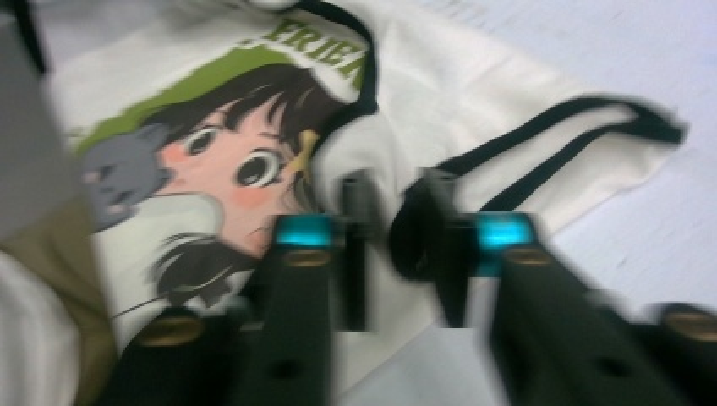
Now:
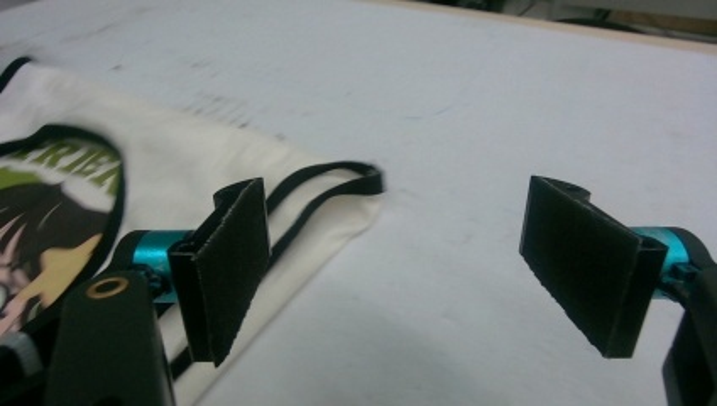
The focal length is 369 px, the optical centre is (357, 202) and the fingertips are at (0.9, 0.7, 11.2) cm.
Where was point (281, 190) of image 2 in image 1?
[547, 117]
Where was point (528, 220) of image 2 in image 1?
out of view
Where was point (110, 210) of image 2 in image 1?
[352, 103]
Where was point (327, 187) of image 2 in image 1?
[600, 124]
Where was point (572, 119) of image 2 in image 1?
out of view
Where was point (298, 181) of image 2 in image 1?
[574, 111]
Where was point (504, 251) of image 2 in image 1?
out of view
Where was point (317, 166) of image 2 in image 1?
[601, 97]
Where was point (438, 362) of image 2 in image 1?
out of view
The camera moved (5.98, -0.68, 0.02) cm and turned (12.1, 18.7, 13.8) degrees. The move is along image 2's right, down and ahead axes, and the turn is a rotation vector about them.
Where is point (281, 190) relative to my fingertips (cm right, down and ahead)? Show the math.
Same point in image 1: (547, 117)
Lens distortion: small
Corrected for the turn = (547, 117) rotated by (-12.1, -18.7, -13.8) degrees = (396, 177)
Disparity in x = 396 - 281 = 115 px
Pixels from centre = 396 - 357 = 39 px
Depth = (focal length * move right - pixels from centre * move ahead) / disparity = (369 * 5.98 - 39 * 0.02) / 115 = (2206.62 - 0.78) / 115 = 2205.84 / 115 = 19.2 cm
Right of the camera = (x - centre x) * depth / focal length = (281 - 357) * 19.2 / 369 = -4.0 cm
Down from the camera = (y - centre y) * depth / focal length = (190 - 202) * 19.2 / 369 = -0.6 cm
Offset = (right, down, depth) - fingertips = (-4.0, -0.6, 19.2) - (0.9, 0.7, 11.2) = (-4.9, -1.3, 8.0) cm
Between the fingers? no
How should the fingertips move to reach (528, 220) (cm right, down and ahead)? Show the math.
Same point in image 1: out of view, so can't triangulate
Estimated depth: about 9.9 cm
Right of the camera = (x - centre x) * depth / focal length = (528 - 357) * 9.9 / 369 = 4.6 cm
Down from the camera = (y - centre y) * depth / focal length = (220 - 202) * 9.9 / 369 = 0.5 cm
Offset = (right, down, depth) - fingertips = (4.6, 0.5, 9.9) - (0.9, 0.7, 11.2) = (3.7, -0.2, -1.3) cm
Between the fingers? maybe
